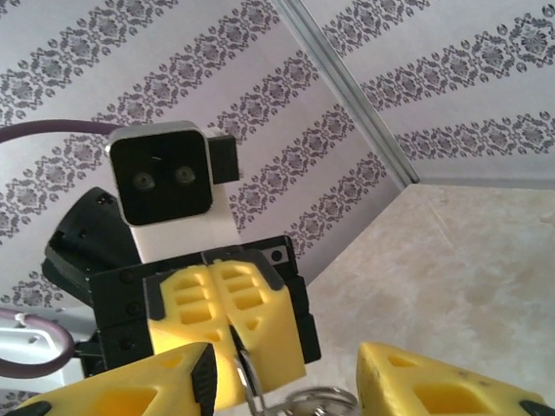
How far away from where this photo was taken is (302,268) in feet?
2.720

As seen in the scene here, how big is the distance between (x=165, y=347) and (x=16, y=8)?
29.44 inches

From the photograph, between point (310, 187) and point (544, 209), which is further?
point (310, 187)

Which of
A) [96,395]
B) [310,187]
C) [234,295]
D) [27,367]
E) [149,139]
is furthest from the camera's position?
[310,187]

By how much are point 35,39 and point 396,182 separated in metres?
0.753

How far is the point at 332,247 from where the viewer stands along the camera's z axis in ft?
2.770

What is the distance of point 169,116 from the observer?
0.727 metres

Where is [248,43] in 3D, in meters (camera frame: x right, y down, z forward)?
(-0.056, -0.324, 0.761)

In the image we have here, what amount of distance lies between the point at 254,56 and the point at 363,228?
1.421 feet

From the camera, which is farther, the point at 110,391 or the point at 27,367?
the point at 27,367

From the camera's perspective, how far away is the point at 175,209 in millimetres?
184

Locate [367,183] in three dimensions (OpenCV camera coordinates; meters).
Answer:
(0.205, -0.056, 0.871)

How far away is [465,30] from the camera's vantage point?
1.718ft

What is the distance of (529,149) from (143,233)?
60.1 centimetres

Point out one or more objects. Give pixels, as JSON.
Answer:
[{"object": "keyring", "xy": [303, 412]}]

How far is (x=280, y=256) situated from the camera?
209 mm

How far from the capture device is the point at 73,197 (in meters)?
0.691

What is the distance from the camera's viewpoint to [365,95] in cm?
80.9
